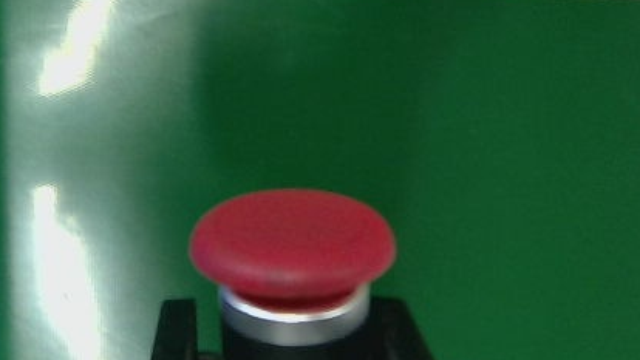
the red-capped button near (x=292, y=249) width estimate: 4 cm
